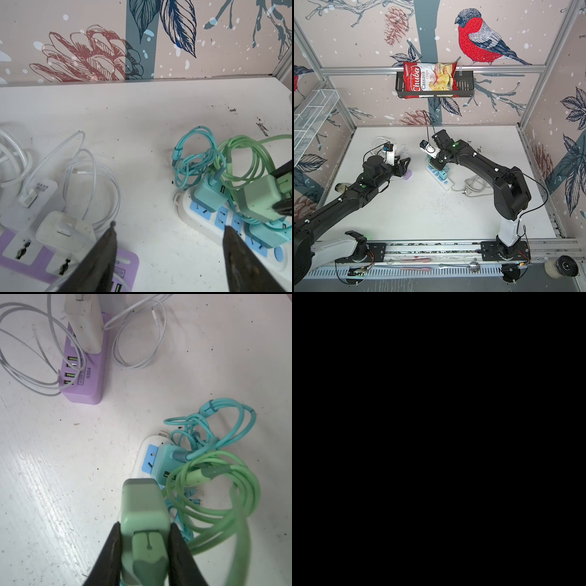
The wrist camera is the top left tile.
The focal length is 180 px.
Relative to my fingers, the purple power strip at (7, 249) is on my left.
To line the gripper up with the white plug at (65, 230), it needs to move 0.10 meters to the left.
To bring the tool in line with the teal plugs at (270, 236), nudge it right.
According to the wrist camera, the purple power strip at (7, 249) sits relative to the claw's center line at 0.10 meters down.
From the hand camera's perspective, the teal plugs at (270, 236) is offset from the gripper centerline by 0.13 meters down.
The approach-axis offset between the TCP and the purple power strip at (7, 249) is 0.05 meters.
